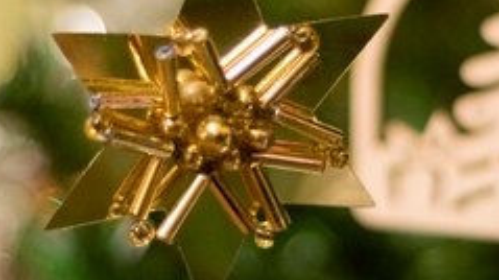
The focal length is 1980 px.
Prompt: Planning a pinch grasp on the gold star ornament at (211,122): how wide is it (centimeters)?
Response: ~5.8 cm

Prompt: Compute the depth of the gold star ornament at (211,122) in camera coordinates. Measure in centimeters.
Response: ~32.4 cm

